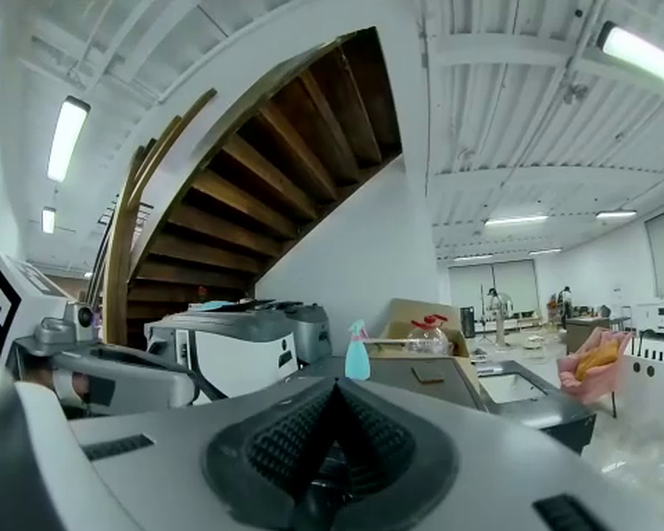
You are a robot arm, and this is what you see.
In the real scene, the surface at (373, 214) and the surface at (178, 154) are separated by 170 cm, point to point.
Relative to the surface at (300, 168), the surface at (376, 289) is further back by 39 cm.
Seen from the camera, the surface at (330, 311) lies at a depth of 199 cm.
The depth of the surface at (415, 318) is 165 cm.
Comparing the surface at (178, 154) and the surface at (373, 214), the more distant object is the surface at (373, 214).
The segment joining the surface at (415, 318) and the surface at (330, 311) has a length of 80 cm.
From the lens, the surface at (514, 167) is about 205 cm away.
